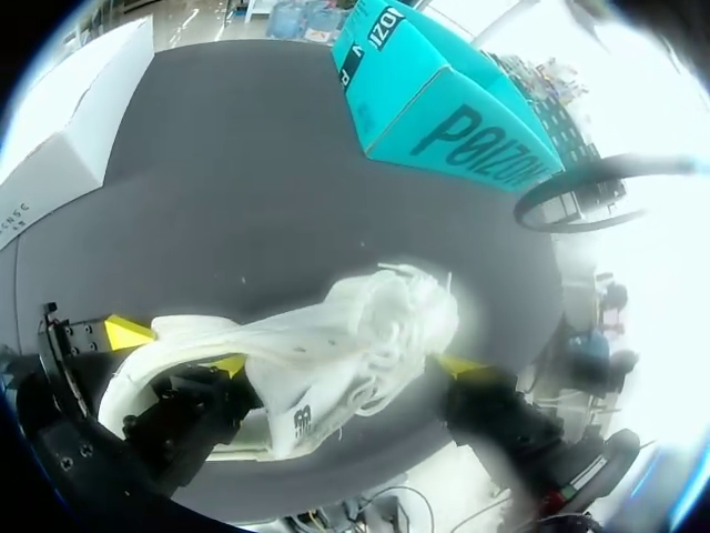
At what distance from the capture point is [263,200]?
20.7cm

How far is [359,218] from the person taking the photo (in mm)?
244

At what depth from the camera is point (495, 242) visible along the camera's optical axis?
1.141 ft

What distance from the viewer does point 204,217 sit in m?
0.182

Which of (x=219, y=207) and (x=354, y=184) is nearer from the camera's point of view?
(x=219, y=207)

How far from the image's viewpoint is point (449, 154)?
26.5 cm

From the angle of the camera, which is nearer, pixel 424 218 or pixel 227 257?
pixel 227 257

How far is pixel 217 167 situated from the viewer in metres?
0.193

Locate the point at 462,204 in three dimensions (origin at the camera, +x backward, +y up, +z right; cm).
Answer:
(-32.3, 10.0, 17.7)

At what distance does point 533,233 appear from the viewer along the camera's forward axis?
0.443m

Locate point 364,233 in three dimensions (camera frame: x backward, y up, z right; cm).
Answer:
(-24.3, 3.7, 1.7)

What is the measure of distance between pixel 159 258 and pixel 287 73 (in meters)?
0.301

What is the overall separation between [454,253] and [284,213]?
221 millimetres

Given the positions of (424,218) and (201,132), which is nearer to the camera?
(201,132)

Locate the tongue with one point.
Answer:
[305,384]

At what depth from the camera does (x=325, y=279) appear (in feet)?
0.713

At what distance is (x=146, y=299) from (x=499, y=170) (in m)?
0.503

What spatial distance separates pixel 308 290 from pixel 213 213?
4.51 inches

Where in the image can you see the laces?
[404,315]
